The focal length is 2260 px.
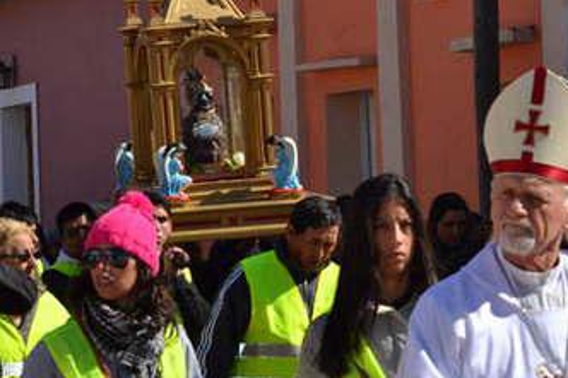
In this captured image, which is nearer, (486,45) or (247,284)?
(247,284)

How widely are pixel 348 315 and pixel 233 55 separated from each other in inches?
292

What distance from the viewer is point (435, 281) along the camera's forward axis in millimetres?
7119

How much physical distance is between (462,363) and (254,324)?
11.4ft

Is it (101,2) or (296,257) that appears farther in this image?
(101,2)

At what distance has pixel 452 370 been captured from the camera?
5388 millimetres

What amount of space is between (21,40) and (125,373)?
1750 centimetres

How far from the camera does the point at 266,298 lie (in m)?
8.81

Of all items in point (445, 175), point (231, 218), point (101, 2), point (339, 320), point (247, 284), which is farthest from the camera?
point (101, 2)

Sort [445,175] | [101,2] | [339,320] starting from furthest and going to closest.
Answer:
1. [101,2]
2. [445,175]
3. [339,320]

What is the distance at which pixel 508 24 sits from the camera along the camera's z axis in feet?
54.7

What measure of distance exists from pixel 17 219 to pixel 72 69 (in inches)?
494

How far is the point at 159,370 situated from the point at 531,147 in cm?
199

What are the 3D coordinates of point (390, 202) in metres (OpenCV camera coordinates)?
(0.33, 0.04, 7.07)

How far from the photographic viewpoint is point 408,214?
7081 mm

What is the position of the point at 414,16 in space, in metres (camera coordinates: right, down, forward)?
(1.04, -1.37, 17.89)

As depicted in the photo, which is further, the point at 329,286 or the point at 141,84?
the point at 141,84

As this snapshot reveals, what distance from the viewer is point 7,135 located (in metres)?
24.8

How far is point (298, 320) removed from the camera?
882cm

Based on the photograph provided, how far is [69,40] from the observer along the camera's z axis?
76.0 feet

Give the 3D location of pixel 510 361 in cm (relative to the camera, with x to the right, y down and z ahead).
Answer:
(54, 41, 542)

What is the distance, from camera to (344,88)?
18.9 metres

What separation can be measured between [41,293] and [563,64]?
7443 mm
